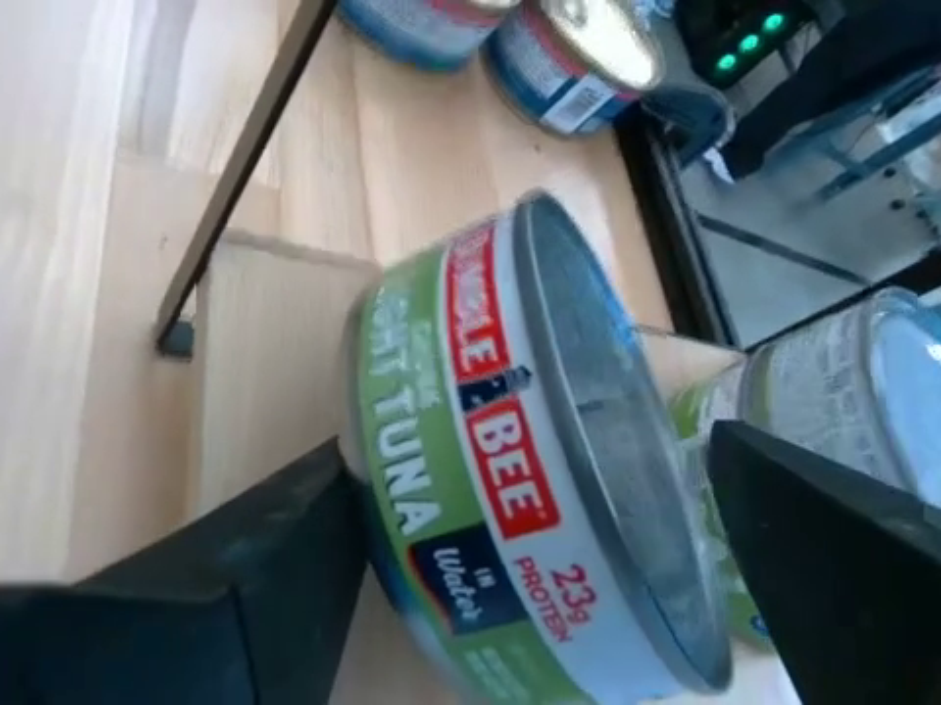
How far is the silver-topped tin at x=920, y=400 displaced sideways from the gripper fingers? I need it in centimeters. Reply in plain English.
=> The left/right gap between the gripper fingers and the silver-topped tin at x=920, y=400 measures 9.4 cm right.
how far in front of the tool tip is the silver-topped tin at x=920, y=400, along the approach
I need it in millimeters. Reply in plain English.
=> The approach depth from the fingertips to the silver-topped tin at x=920, y=400 is about 40 mm.
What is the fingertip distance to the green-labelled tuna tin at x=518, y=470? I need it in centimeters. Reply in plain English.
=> Straight-line range from the fingertips to the green-labelled tuna tin at x=518, y=470: 3.2 cm.
